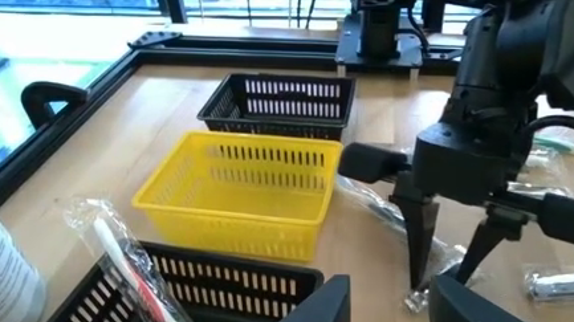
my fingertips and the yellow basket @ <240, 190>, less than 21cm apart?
nope

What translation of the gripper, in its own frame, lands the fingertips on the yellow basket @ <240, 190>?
11.9cm left / 6.3cm down / 31.4cm forward

